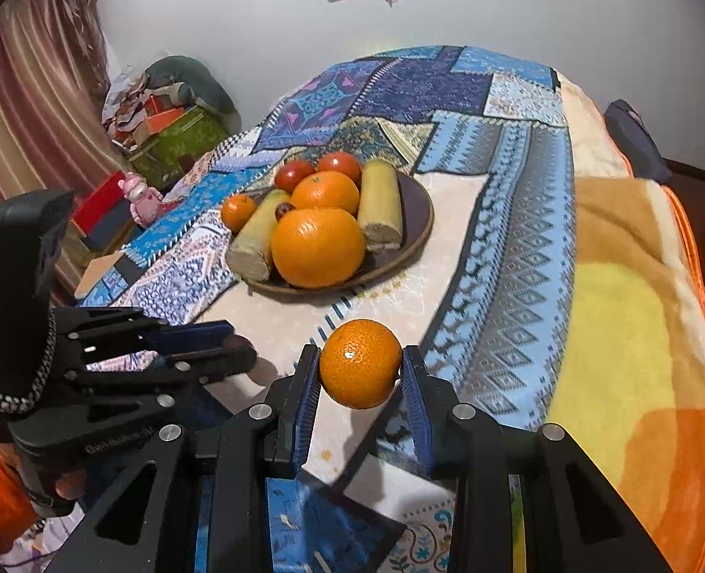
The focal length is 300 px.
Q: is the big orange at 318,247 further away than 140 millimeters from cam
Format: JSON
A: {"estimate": true}
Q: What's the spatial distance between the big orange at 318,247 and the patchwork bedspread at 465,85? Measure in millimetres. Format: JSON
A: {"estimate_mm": 401}
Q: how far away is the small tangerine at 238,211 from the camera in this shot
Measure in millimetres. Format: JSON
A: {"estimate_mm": 268}
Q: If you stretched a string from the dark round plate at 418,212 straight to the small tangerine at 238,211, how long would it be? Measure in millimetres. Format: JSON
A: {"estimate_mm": 168}
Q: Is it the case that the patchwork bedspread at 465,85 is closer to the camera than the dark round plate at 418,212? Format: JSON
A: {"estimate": false}
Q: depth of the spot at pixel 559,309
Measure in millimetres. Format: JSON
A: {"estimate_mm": 154}
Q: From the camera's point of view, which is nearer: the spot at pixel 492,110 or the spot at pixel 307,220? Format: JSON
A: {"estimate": "spot at pixel 307,220"}
